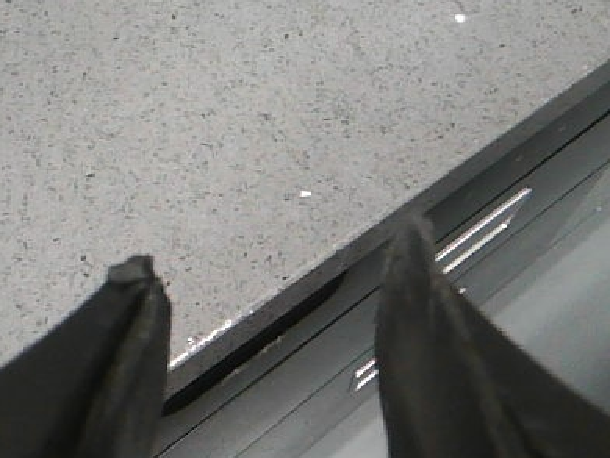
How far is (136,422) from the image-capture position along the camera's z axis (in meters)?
0.11

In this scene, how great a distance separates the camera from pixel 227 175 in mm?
365

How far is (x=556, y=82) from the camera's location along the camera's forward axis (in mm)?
395

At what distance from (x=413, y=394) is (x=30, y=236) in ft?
0.90

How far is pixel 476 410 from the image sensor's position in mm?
88

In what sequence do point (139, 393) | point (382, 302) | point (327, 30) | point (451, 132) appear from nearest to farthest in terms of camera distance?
point (139, 393)
point (382, 302)
point (451, 132)
point (327, 30)

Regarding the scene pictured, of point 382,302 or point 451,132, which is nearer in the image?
point 382,302

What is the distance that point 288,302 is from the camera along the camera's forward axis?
0.36 meters

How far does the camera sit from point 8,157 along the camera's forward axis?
1.196ft

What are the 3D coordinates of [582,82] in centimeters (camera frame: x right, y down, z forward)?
(14.6, -7.7, 40.3)

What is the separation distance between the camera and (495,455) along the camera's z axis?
82 mm

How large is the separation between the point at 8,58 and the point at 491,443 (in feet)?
1.21

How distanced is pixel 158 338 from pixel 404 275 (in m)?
0.04

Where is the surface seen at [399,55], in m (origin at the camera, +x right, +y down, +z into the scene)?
(0.050, -0.092, 0.399)

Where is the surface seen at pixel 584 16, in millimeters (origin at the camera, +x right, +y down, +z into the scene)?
(153, -116, 415)

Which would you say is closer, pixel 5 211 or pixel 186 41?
pixel 5 211

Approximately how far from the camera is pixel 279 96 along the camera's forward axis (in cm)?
38.5

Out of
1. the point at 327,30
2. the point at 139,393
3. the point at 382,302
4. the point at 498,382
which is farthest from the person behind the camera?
the point at 327,30

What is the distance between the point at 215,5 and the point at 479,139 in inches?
6.26

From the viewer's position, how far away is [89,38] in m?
0.40

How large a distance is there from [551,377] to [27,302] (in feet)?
0.94
